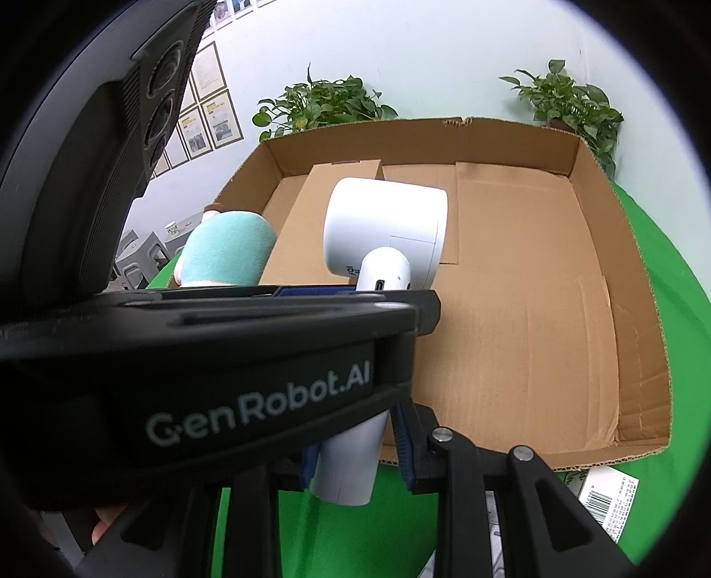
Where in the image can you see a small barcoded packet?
(609, 503)

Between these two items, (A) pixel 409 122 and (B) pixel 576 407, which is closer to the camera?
(B) pixel 576 407

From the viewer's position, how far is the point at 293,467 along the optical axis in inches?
2.58

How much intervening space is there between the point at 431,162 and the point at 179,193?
2.01 metres

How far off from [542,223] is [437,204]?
22.1 centimetres

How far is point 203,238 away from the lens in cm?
22.0

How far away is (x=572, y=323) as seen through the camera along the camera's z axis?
0.19m

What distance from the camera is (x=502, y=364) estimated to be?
199 millimetres

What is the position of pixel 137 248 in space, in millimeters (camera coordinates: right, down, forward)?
(-1532, -410, 1400)

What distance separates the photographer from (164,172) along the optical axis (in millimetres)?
1464

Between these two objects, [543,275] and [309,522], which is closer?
[309,522]

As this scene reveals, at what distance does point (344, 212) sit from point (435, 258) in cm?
4.6

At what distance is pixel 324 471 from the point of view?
92 mm

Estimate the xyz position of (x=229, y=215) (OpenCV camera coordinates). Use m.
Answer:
(-0.125, -0.089, 0.234)

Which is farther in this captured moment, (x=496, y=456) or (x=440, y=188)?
(x=440, y=188)

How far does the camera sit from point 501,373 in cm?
19.6

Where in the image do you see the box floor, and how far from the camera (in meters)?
(525, 303), 0.216 meters

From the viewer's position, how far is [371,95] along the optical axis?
900 millimetres

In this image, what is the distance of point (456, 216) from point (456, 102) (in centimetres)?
95.2
